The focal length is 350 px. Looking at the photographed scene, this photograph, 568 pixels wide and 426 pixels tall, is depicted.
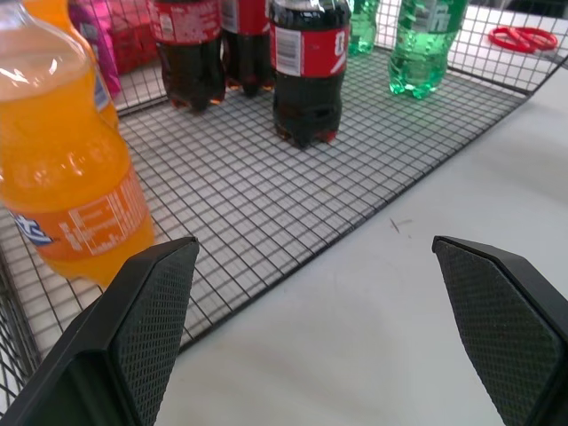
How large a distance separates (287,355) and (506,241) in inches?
6.58

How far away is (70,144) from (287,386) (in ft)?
0.489

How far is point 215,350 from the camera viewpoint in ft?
0.590

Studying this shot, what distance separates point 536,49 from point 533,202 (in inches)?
13.86

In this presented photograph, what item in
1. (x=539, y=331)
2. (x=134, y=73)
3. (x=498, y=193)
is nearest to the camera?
(x=539, y=331)

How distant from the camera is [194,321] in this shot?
0.190 meters

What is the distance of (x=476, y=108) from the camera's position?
1.196 feet

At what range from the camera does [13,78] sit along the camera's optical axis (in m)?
0.128

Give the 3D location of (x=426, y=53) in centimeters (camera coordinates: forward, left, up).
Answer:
(34.5, -14.3, 16.0)

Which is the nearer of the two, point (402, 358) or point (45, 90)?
point (45, 90)

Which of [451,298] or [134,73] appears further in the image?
[134,73]

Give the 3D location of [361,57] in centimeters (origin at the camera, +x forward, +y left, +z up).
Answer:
(46.4, -10.5, 21.0)

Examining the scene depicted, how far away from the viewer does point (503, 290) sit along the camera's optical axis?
2.85 inches

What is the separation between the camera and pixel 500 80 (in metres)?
0.405

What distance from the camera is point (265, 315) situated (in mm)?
194

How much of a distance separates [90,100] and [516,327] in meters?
0.176

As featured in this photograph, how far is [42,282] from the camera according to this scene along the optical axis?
0.208 meters

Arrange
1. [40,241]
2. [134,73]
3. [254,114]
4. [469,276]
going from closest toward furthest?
[469,276] < [40,241] < [254,114] < [134,73]

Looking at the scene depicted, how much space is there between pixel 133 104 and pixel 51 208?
238 mm

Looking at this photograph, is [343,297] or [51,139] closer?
[51,139]

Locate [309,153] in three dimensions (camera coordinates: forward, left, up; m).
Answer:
(0.306, -0.023, 0.053)

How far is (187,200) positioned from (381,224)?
0.142 metres

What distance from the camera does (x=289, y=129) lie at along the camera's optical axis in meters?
0.298
